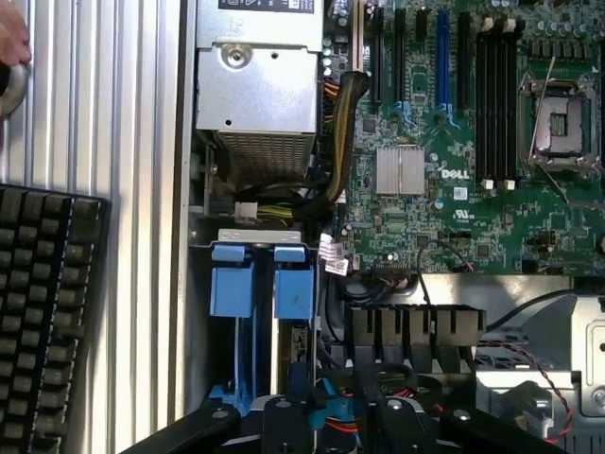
### Where along the depth axis is the disk at x=292, y=331, counting from the camera?
20.5 centimeters.

### Where along the depth axis is the spot at x=299, y=260, counting from the camera?
19.5 centimeters.

### Where along the depth axis is the spot at x=115, y=288, counting from the camera?
35.0 centimeters.

### Where along the depth axis is the spot at x=127, y=62, counting from the camera?
35.6 centimeters.

### Where along the depth axis is the spot at x=295, y=81, counting from the camera?
19.3 centimeters.

### Where along the depth axis is the spot at x=569, y=252, counting from the camera?
34.6 centimeters.

### Find the distance between the spot at x=344, y=135 and the camera.
26.0 centimeters.

